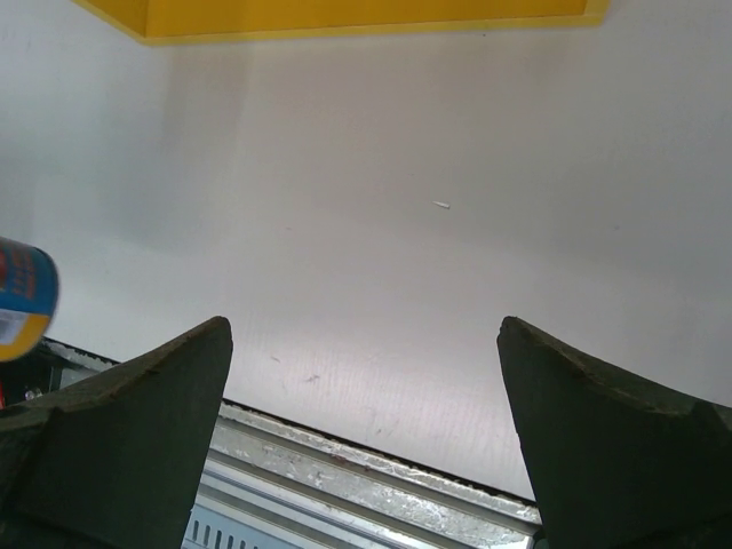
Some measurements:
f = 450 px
[INFO] lens-to-point at (164, 396) distance (cm): 9.9
[INFO] the point at (238, 414) farther than the point at (619, 365) by (cm): 7.9
[INFO] camera range to the point at (678, 125) (cm): 26.0
[INFO] estimated depth of the point at (347, 206) (cm): 32.1
[INFO] the point at (62, 69) z-depth (cm): 39.7
[INFO] straight-line distance the point at (452, 442) to the point at (238, 414) (cm): 16.6
[INFO] the point at (452, 442) camera distance (cm): 30.2
[INFO] the point at (678, 125) → the point at (347, 206) length (cm): 21.1
